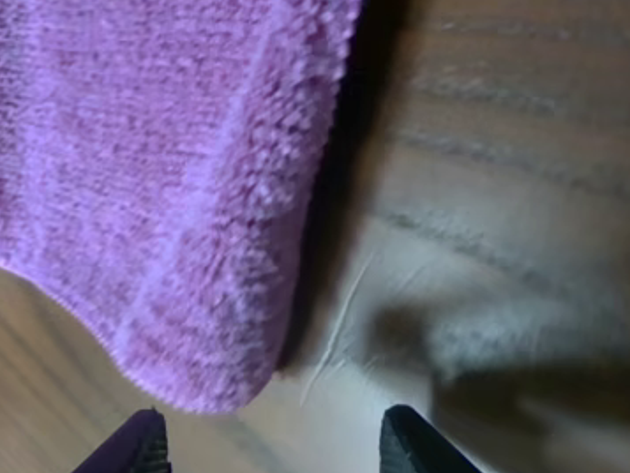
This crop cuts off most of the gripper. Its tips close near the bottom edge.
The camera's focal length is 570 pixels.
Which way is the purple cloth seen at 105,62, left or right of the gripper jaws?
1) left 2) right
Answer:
1)
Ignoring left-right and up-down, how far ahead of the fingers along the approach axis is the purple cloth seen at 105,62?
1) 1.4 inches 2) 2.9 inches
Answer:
2)
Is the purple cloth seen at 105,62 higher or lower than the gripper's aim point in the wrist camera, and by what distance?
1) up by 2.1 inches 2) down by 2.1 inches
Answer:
1)
